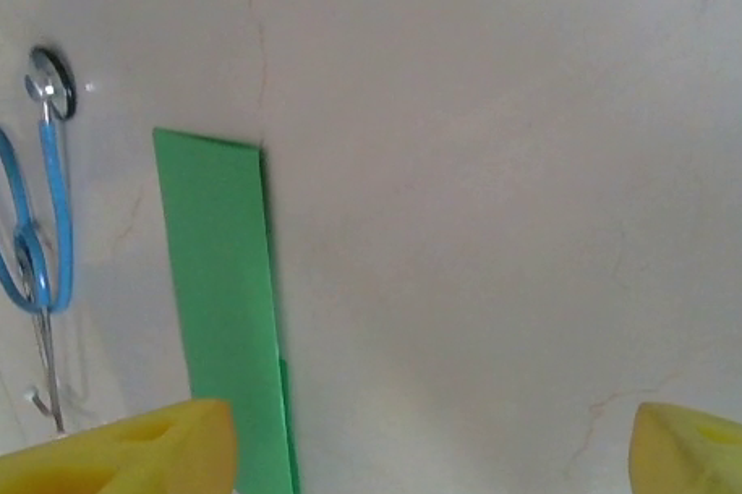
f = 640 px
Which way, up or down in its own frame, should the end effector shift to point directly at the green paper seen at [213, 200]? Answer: Down
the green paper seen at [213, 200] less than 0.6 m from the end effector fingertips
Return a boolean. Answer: True
